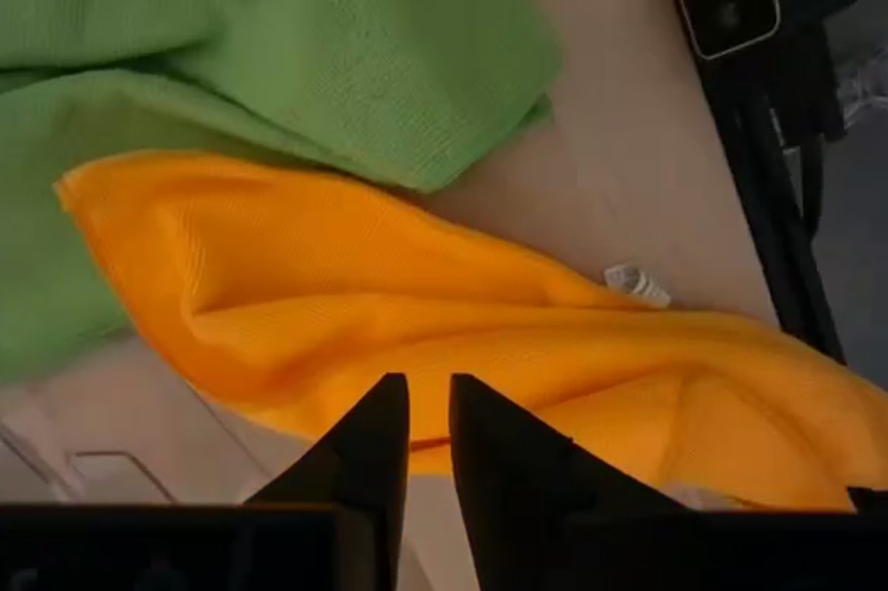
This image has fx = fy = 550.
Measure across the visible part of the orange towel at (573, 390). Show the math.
Real span: about 31.3 cm
Edges: (80, 226), (863, 487)
Apparent span = sqrt((863 - 80)^2 + (487 - 226)^2) = 825 px
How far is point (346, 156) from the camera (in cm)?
19.5
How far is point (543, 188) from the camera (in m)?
0.231
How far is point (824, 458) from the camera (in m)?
0.198
